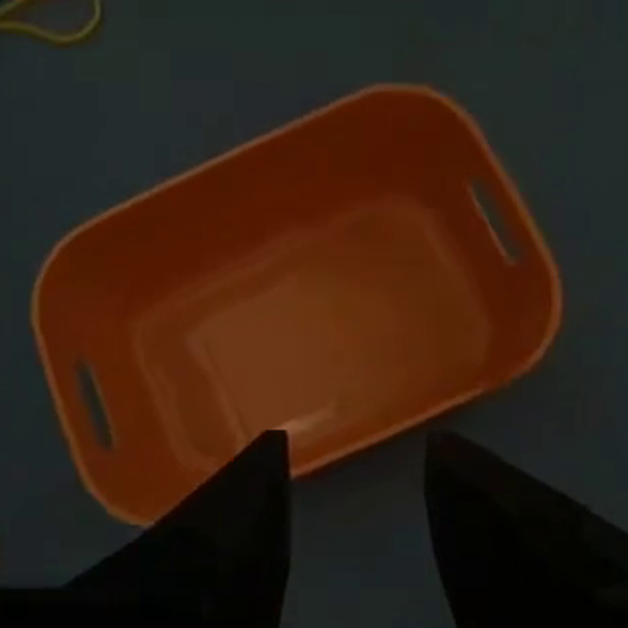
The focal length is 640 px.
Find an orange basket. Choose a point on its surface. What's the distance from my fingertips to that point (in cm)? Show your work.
Where the fingertips would meet: at (366, 456), depth ≈ 10.9 cm
Orange basket: at (304, 296), depth ≈ 25.6 cm
Ahead = object depth − fingertip depth = 25.6 − 10.9 = 14.7 cm
Right of the fingertips ≈ -1.0 cm
Down from the fingertips ≈ -3.9 cm
Distance = √(ahead² + right² + down²) = √(14.7² + (-1.0)² + (-3.9)²) = 15.2 cm
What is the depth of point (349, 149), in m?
0.23
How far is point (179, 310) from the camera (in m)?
0.26
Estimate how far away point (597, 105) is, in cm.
25.9
